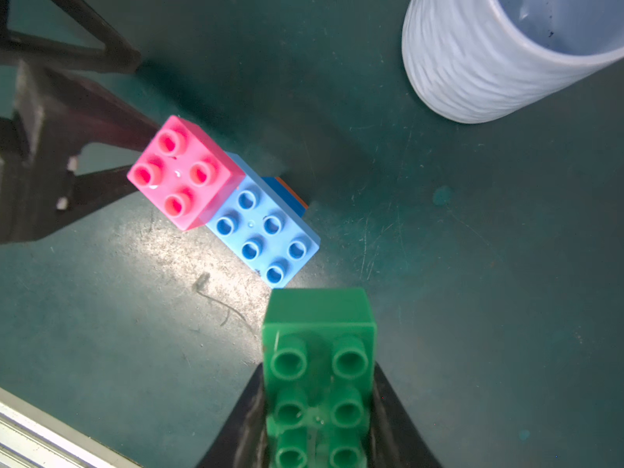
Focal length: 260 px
Q: What's the depth of the green brick seen at 317,320 in this frame, in metres? A rough figure will do.
A: 0.07
Q: For this image, is point 460,210 less than 0.1 m away from the camera? Reply YES or NO.
A: NO.
Q: In this picture, how far from the camera is point 517,234, in metres? A rough figure will do.
A: 0.21
Q: From where the camera stands, is point 341,444 or point 164,402 closer?
A: point 341,444
Q: Estimate depth: point 245,245. [metres] A rough figure will do.
A: 0.13
Q: Distance of the green brick seen at 317,320 relative to point 195,105, in metres? A rough figure will do.
A: 0.19
Q: How far is point 178,204 from me, looking through this camera, in metres? A rough figure will do.
A: 0.11
